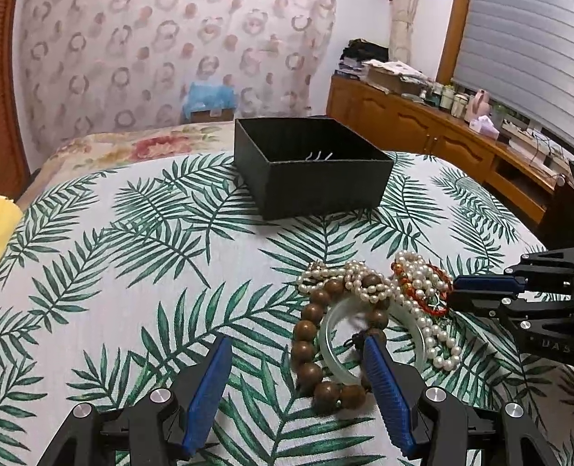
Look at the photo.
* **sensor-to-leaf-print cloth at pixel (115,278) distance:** 179 mm.
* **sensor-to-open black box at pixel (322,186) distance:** 242 mm.
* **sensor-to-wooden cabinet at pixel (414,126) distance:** 1464 mm.
